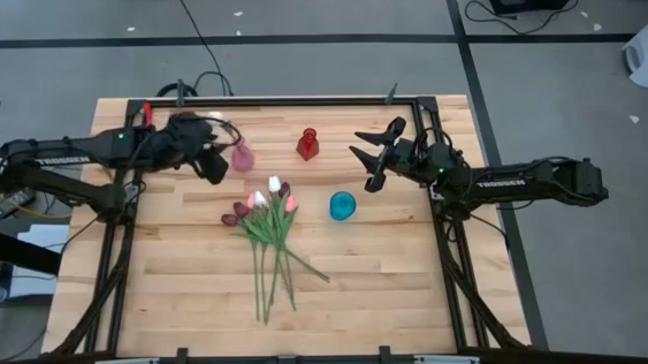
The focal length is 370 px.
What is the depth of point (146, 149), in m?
0.677
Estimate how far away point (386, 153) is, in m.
0.869
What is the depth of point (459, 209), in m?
0.908
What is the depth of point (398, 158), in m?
0.801
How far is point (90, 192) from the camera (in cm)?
86.3
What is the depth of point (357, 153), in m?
0.865
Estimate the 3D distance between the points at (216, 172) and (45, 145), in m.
0.316
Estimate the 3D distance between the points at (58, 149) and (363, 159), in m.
0.636
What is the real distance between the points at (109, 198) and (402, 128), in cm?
72.2
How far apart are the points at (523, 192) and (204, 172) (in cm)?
69.8
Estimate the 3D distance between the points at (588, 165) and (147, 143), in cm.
86.1
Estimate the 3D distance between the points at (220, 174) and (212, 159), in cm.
3.6
